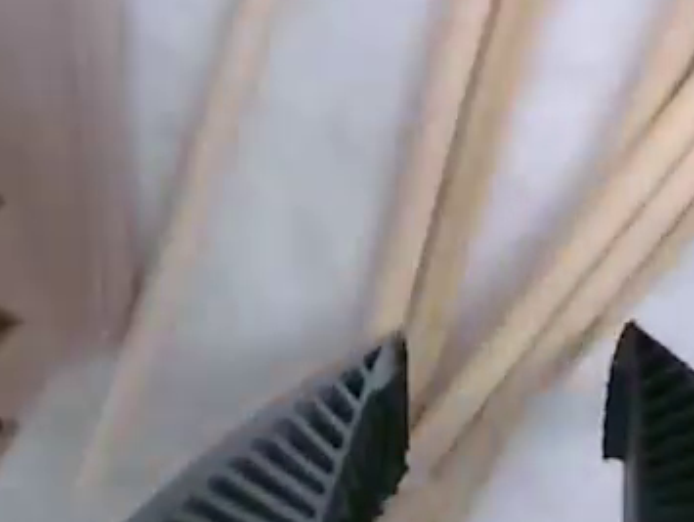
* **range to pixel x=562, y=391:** 15.3 centimeters
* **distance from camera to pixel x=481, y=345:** 15.1 centimeters
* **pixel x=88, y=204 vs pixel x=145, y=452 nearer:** pixel x=88, y=204
